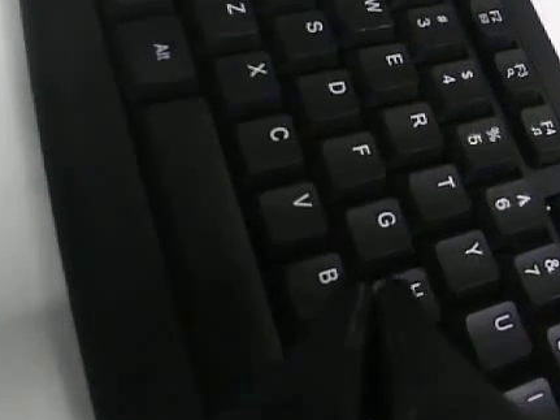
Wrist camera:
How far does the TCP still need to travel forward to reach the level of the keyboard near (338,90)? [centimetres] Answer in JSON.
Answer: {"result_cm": 6.7}
